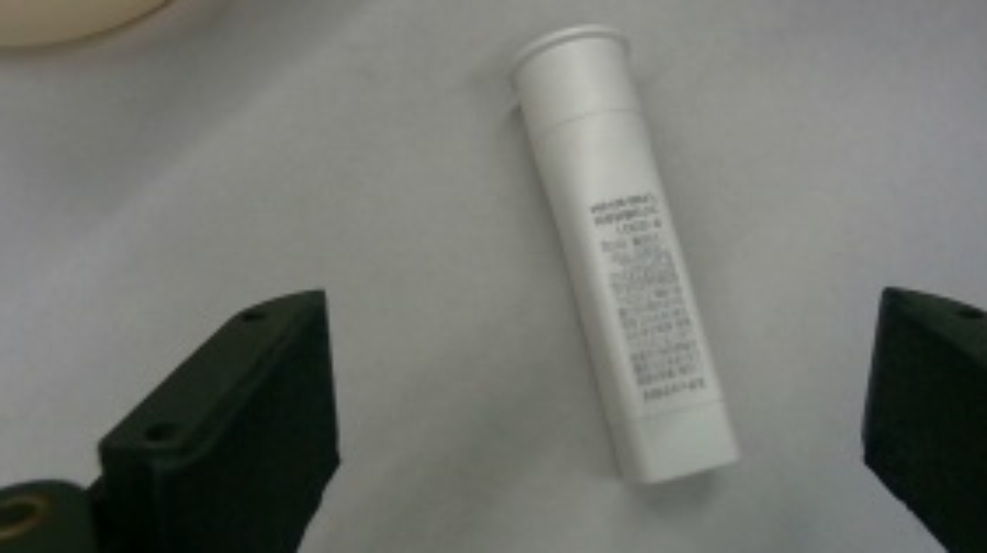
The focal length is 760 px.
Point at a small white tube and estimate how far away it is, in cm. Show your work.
Pixel: (624, 257)
Edges: (559, 33), (683, 478)
Span in pixels = sqrt((683 - 559)^2 + (478 - 33)^2) = 462 px
True span: about 9.1 cm
Distance from the camera = focal length * true span / span in pixels = 760 * 9.1 / 462 = 15.0 cm
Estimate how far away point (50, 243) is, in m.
0.158
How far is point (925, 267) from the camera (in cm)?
17.8
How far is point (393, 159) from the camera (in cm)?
17.1
